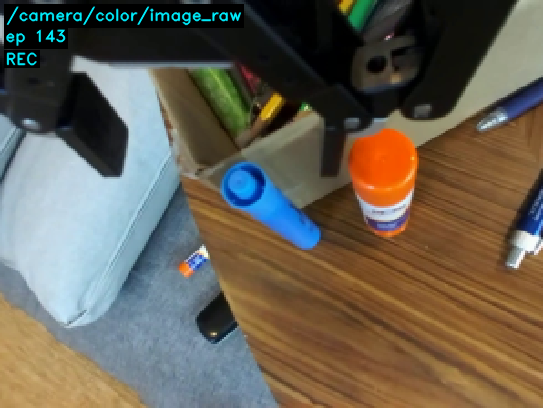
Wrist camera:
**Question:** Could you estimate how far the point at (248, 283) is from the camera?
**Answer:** 26.5 centimetres.

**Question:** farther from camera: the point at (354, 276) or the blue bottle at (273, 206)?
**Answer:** The point at (354, 276).

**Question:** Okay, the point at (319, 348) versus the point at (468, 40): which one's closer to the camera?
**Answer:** The point at (468, 40).

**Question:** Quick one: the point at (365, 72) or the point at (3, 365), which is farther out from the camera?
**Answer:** The point at (3, 365).

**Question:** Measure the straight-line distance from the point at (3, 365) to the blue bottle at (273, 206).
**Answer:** 90.1 centimetres.

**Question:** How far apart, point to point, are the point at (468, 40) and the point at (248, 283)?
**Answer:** 20.7 centimetres.

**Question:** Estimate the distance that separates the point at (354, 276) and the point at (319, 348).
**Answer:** 4.7 centimetres.

